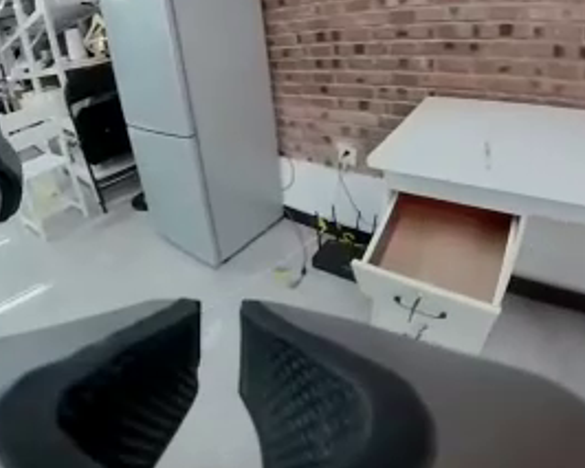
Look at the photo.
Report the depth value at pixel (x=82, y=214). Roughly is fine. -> About 2.07 meters.
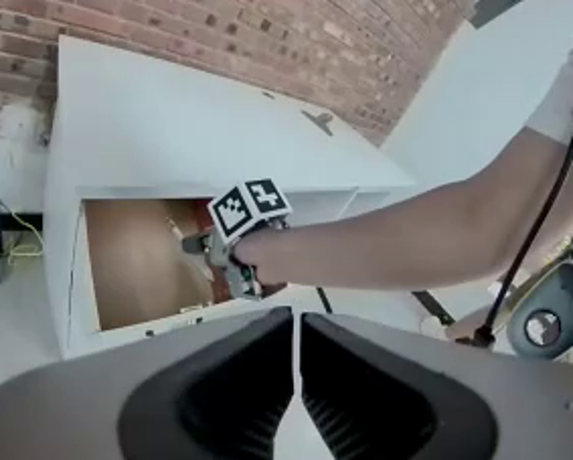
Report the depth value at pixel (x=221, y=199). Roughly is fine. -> About 0.40 meters.
